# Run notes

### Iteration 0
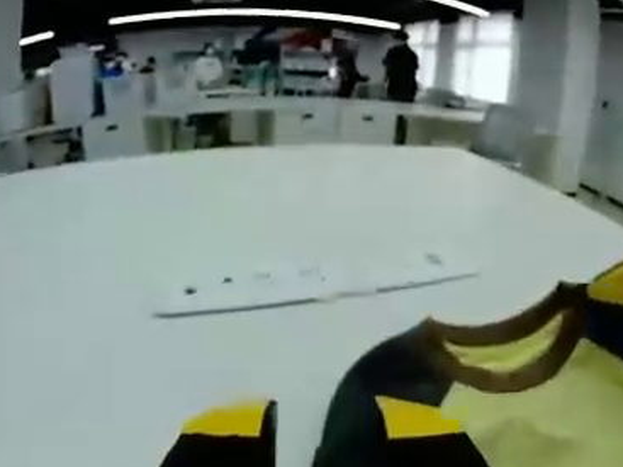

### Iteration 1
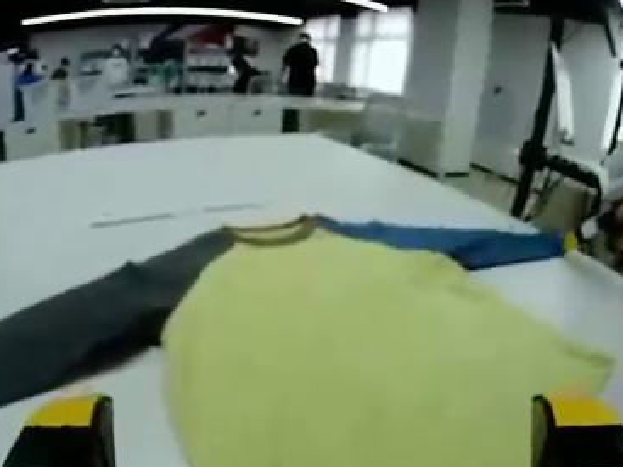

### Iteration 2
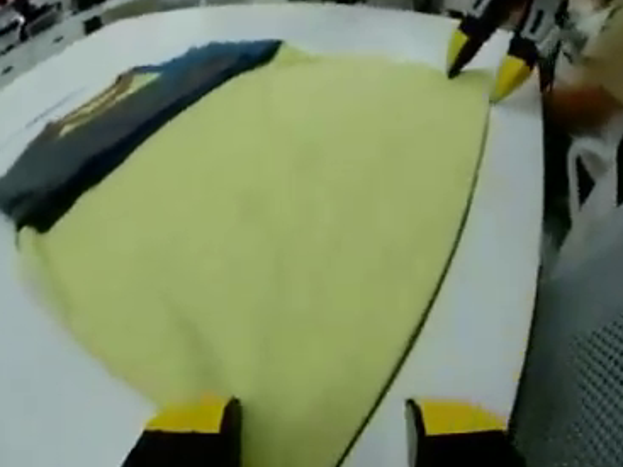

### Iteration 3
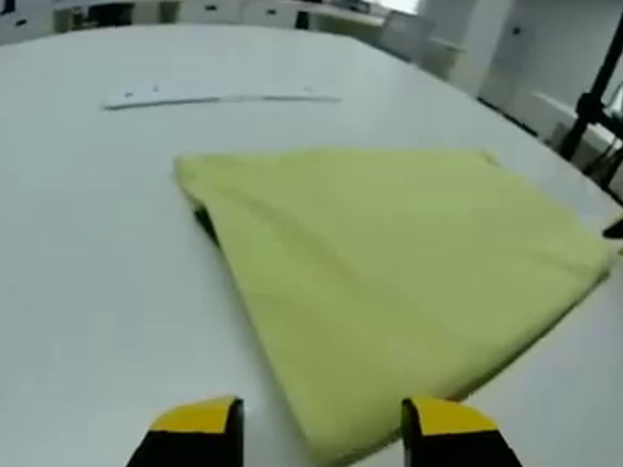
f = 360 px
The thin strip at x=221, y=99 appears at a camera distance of 36.8 cm.
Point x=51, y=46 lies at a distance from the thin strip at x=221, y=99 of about 49.3 cm.
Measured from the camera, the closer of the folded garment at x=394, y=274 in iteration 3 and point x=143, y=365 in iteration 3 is point x=143, y=365 in iteration 3.
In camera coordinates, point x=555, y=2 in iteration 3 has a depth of 315.0 cm.
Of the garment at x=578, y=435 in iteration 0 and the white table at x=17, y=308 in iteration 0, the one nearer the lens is the garment.
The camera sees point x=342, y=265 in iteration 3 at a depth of 19.4 cm.
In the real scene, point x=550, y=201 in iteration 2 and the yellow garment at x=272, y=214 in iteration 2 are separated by 78.6 cm, point to point.
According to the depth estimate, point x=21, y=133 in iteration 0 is 158.5 cm from the camera.
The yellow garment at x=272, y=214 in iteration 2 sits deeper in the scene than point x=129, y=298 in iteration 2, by 3.5 cm.
